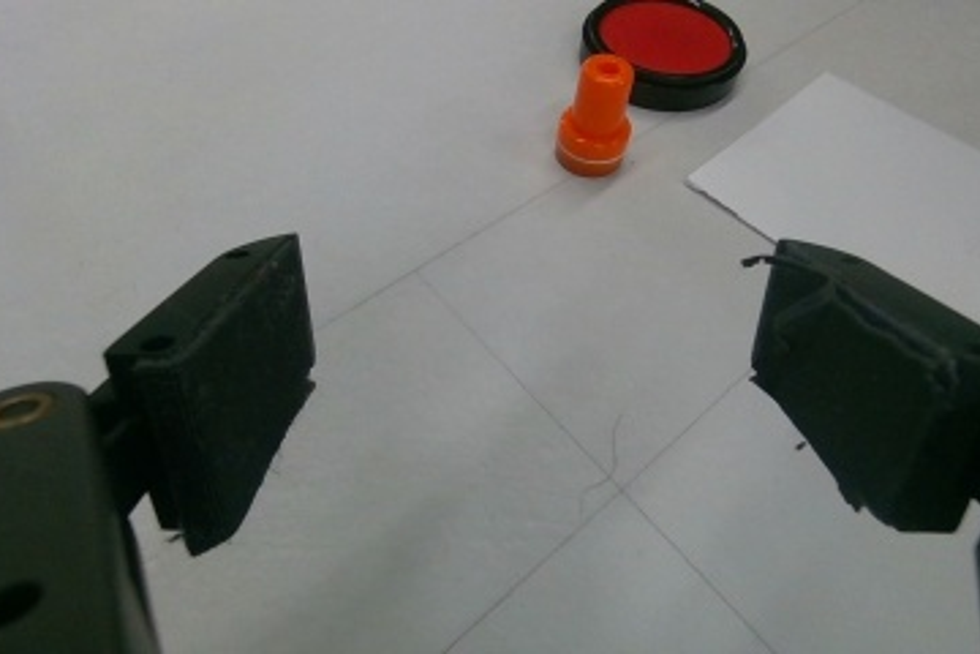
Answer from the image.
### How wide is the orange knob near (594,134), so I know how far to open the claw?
Probably around 2 cm.

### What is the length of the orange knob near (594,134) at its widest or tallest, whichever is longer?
Probably 4 cm.

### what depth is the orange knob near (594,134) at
Roughly 21 cm from the viewpoint.

